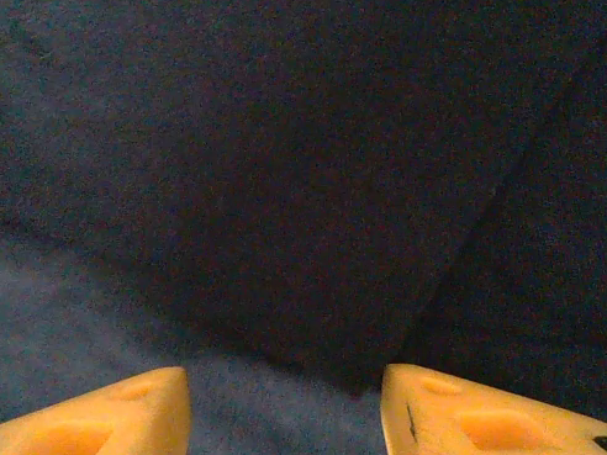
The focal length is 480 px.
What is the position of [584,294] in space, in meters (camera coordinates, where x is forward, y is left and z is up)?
(0.094, -0.053, -0.013)

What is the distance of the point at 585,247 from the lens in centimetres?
9.1

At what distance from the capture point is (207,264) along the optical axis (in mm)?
103

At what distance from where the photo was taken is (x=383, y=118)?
89 mm

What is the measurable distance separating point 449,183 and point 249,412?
70 millimetres

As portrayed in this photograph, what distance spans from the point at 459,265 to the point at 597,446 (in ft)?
0.127

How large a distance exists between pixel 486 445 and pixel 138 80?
9.0 centimetres

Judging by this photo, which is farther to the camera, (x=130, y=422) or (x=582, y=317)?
(x=582, y=317)

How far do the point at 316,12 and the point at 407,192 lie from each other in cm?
3.7

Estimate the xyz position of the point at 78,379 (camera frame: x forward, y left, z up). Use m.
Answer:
(0.120, 0.057, -0.038)

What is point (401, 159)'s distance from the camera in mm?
90

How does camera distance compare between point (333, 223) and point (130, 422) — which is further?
point (333, 223)

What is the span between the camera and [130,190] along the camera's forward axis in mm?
102

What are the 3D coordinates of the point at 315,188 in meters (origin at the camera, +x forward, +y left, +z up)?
(0.094, -0.002, 0.008)

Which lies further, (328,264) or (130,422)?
(328,264)

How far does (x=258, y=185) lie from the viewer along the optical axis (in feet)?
0.315

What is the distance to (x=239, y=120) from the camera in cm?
9.3

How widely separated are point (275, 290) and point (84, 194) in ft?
0.155

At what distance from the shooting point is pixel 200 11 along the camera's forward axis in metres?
0.088

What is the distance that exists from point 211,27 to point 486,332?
0.080m

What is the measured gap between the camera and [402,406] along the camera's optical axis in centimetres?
8.2
